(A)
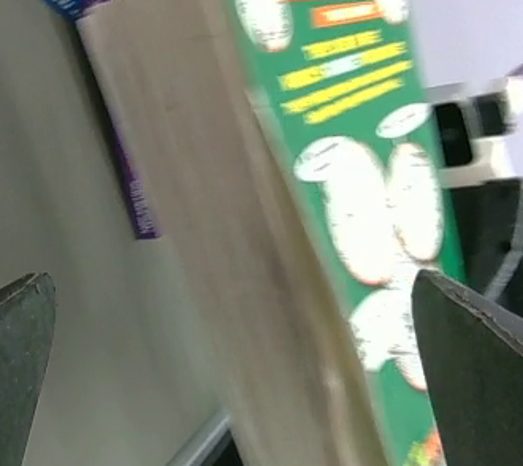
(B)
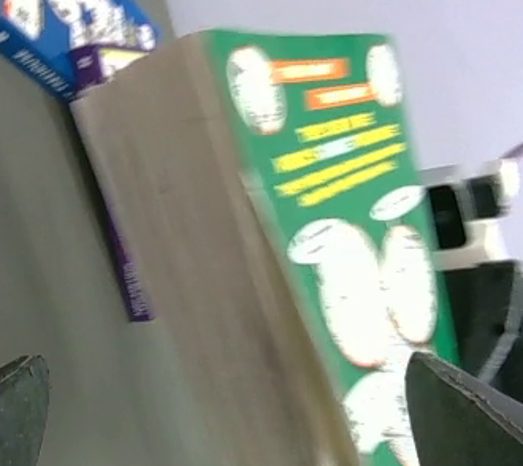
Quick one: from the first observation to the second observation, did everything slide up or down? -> Down
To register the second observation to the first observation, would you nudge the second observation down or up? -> Up
